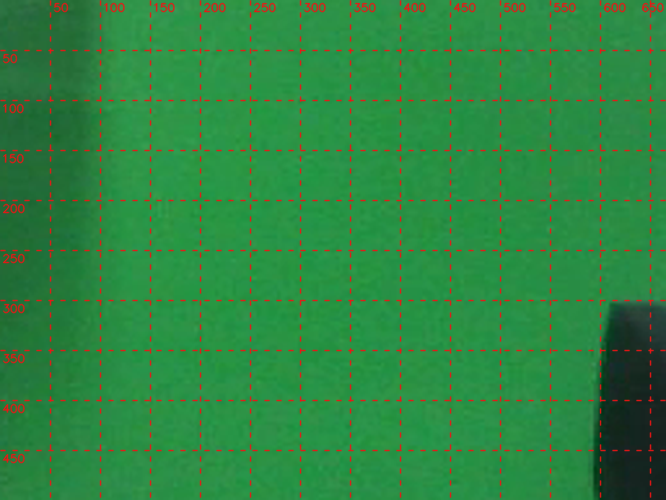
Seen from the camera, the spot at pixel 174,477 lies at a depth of 37.3 centimeters.
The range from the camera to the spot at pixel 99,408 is 39.1 centimeters.
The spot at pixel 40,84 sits 52.7 centimeters from the camera.
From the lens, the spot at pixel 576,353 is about 40.9 centimeters away.
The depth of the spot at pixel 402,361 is 41.1 centimeters.
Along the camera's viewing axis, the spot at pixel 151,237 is 45.3 centimeters out.
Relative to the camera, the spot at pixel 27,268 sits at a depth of 43.8 centimeters.
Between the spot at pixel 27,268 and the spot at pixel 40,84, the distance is 11.7 centimeters.
